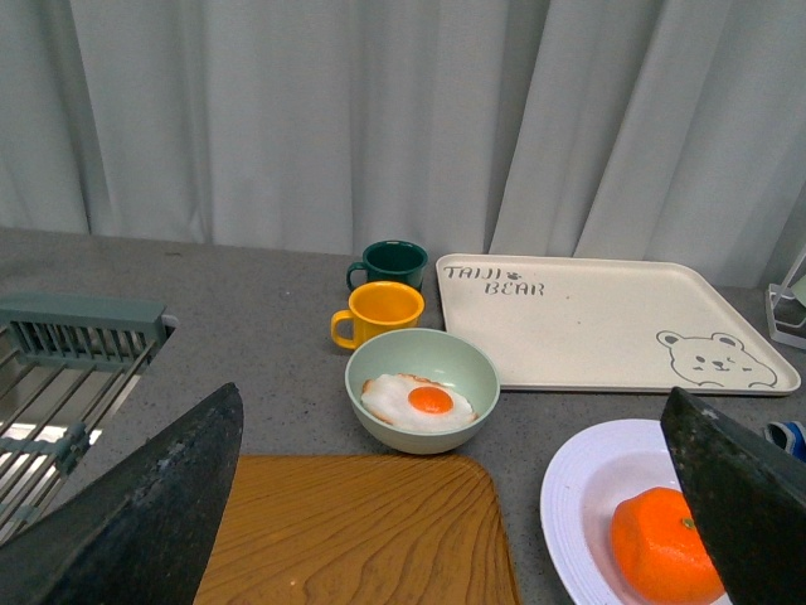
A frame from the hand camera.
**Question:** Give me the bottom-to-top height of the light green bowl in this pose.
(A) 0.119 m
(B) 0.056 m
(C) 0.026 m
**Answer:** B

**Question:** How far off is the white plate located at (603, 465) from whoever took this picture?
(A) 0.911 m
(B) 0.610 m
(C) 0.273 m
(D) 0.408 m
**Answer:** D

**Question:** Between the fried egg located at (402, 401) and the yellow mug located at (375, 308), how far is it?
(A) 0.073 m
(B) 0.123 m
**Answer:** B

